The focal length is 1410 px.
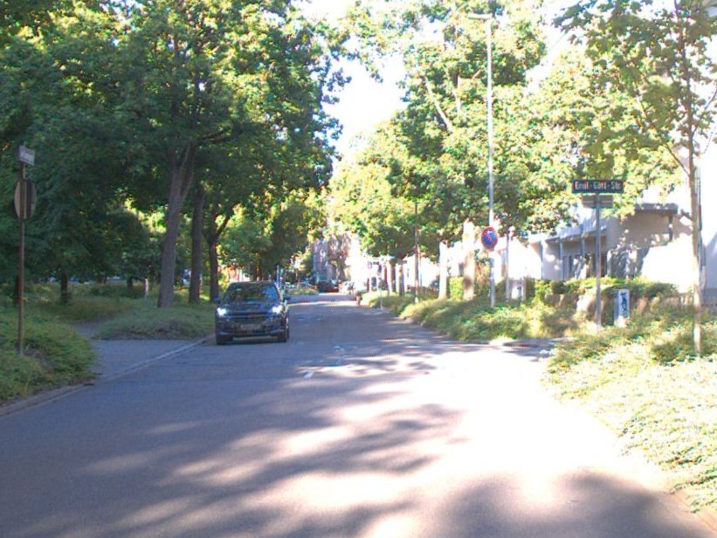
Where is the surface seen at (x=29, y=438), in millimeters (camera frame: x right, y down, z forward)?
(-3342, 1647, 14624)

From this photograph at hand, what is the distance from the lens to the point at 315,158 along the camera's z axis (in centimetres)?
5468

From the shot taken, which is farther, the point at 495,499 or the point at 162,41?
the point at 162,41

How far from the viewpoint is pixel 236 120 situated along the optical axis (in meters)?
43.8

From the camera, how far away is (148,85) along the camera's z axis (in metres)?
43.2

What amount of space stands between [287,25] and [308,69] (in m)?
1.52

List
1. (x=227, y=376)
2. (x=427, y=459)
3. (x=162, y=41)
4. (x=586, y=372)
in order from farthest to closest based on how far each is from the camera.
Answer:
(x=162, y=41) → (x=227, y=376) → (x=586, y=372) → (x=427, y=459)

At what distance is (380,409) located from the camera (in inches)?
660

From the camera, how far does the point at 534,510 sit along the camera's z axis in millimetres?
9345

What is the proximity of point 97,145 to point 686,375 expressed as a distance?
30.9m

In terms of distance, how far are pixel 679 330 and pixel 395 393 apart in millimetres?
3896

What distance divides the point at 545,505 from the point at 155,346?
25.0 m

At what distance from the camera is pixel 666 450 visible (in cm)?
1107

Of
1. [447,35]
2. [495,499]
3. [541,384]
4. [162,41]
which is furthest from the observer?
[447,35]

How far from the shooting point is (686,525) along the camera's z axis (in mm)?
8795

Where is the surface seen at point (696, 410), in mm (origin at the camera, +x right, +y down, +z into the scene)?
(2786, 1117, 11465)

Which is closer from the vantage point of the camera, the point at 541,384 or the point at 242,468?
the point at 242,468

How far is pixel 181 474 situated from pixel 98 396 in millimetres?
9078

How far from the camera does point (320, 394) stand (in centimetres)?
1876

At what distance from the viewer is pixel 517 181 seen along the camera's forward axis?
40.0m

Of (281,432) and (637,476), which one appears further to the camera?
(281,432)

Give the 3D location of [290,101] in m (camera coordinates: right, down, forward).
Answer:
(-2.15, -5.09, 45.33)

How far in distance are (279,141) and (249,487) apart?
4641cm
